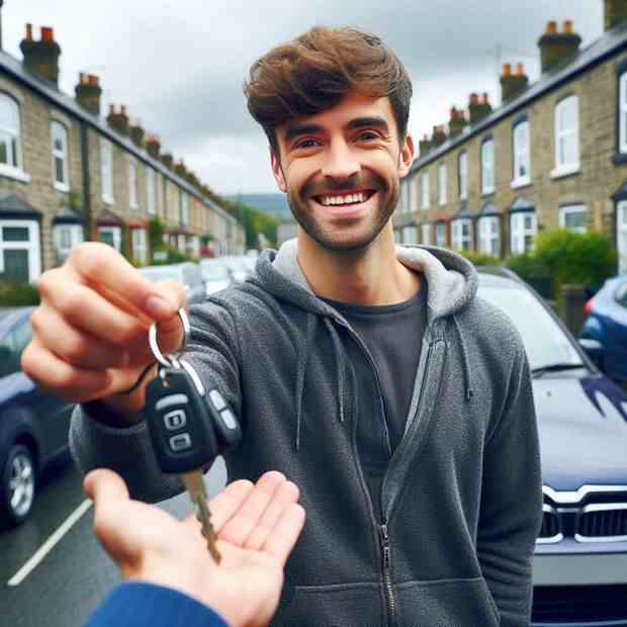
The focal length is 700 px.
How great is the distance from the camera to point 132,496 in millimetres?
1439

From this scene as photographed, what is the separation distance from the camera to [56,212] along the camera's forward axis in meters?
20.6

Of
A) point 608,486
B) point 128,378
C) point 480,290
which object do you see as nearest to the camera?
point 128,378

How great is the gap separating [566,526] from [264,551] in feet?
8.75

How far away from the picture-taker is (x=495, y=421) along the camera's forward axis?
2.04 metres

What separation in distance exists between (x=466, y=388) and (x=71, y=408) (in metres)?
5.43

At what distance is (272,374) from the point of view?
184cm

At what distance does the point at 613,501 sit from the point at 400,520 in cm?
199

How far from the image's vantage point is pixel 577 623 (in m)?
3.25

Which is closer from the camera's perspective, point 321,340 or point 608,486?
point 321,340

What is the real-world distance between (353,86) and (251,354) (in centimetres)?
74

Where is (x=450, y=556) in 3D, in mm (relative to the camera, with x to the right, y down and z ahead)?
(363, 645, 1866)

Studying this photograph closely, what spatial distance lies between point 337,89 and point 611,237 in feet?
54.4

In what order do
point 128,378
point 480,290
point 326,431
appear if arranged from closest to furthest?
point 128,378 → point 326,431 → point 480,290

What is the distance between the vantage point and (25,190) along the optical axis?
734 inches

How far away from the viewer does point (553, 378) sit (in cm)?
451

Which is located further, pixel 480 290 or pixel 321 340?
pixel 480 290

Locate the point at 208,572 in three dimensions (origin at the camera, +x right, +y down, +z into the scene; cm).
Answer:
(-15, 37, 100)

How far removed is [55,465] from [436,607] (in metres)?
5.90

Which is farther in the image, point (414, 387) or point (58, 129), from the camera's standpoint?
point (58, 129)

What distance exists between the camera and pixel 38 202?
1944cm

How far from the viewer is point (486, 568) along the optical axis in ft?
6.87

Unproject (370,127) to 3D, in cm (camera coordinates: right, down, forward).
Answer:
(15, -49, 187)
